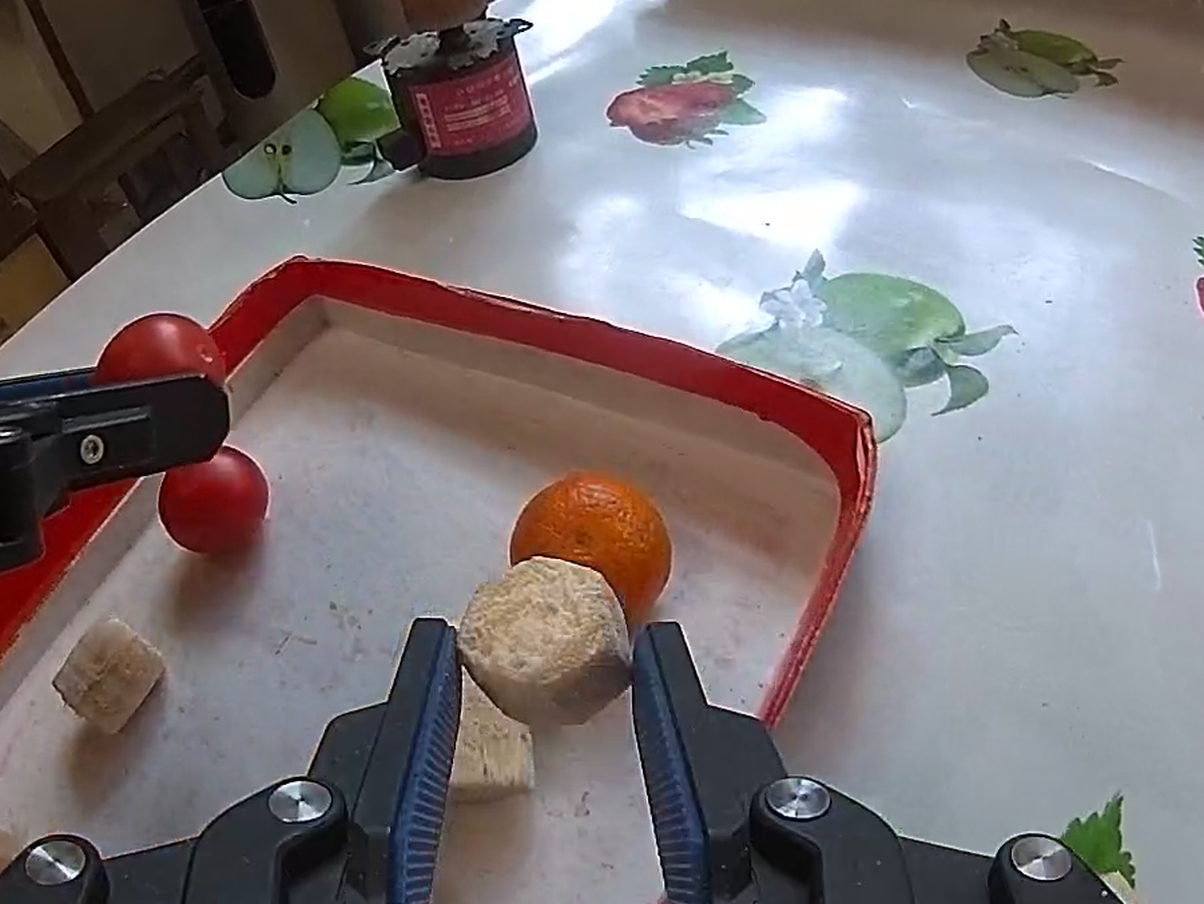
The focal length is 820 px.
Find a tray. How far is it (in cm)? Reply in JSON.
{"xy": [352, 365], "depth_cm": 27.4}
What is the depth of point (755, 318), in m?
0.255
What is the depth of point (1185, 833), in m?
0.126
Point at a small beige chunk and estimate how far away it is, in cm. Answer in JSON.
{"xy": [544, 637], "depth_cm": 11.6}
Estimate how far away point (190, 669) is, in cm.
20.8
